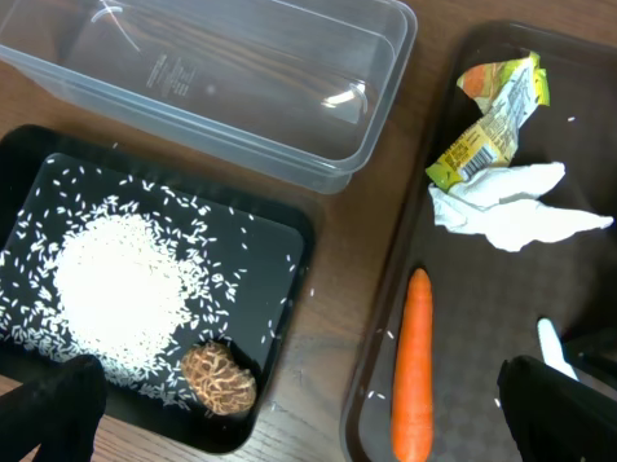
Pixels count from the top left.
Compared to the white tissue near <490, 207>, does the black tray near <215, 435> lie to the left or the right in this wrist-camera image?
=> Left
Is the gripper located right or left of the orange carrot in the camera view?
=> Left
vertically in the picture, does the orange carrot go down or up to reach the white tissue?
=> Up
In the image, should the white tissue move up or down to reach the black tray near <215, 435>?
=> Down
